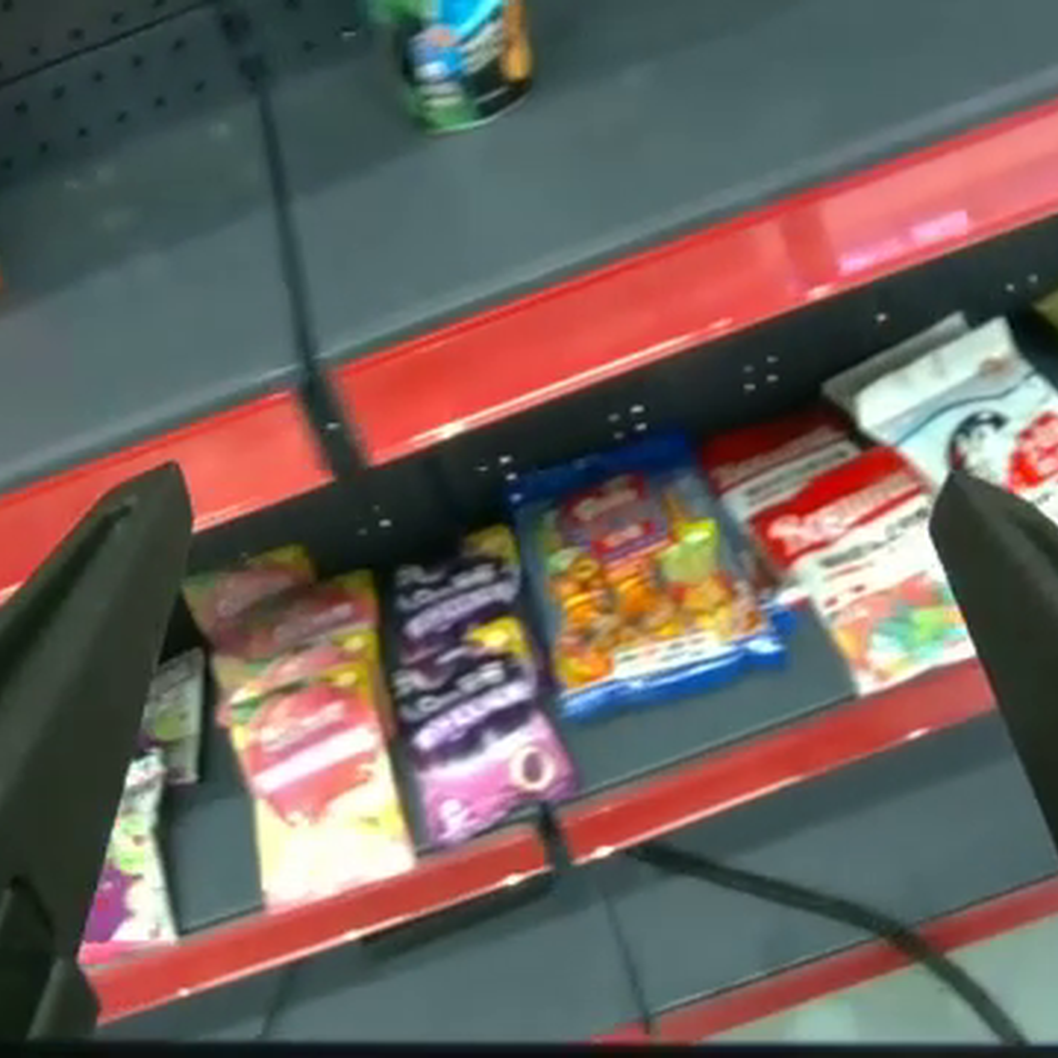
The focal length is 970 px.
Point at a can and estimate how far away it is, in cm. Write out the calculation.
Position in the image: (474, 77)
Edges: (398, 66), (530, 66)
Size in pixels = 530 - 398 = 132 px
Actual size ~ 6.3 cm
Distance = focal length * actual size / size in pixels = 970 * 6.3 / 132 = 46.3 cm
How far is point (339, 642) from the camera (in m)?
0.781
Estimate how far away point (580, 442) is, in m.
0.821
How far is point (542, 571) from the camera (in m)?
0.759
